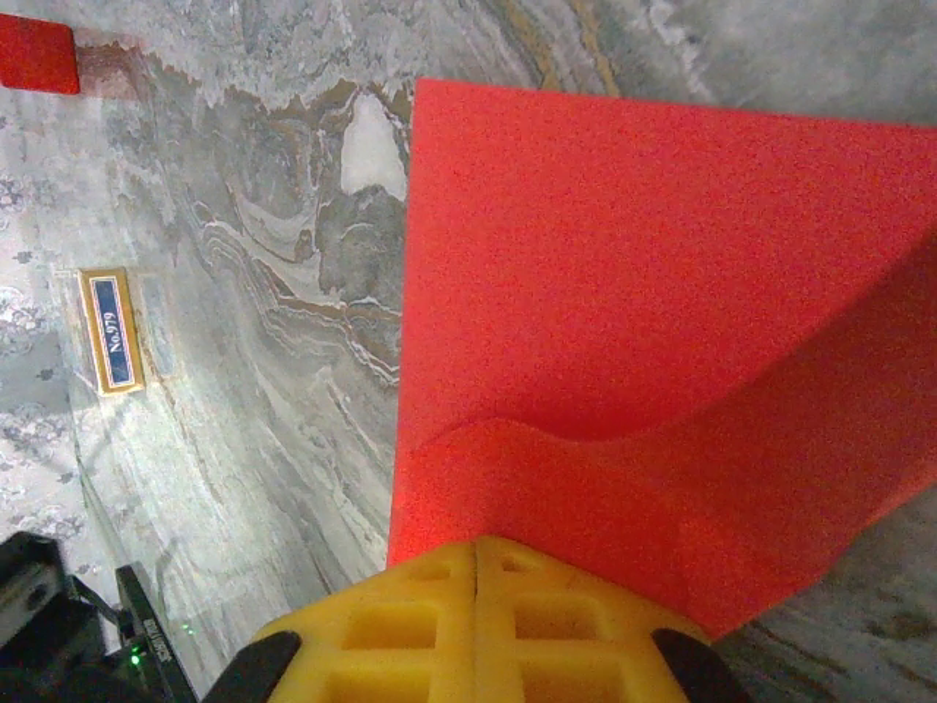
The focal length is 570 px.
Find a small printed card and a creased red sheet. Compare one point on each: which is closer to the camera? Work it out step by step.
Small printed card: pixel (106, 292), depth ≈ 26.4 cm
Creased red sheet: pixel (668, 374), depth ≈ 6.4 cm
Comparison: 6.4 < 26.4
Closer to the camera: creased red sheet
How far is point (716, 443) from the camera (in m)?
0.06
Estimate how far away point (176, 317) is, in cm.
21.6
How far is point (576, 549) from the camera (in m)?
0.08
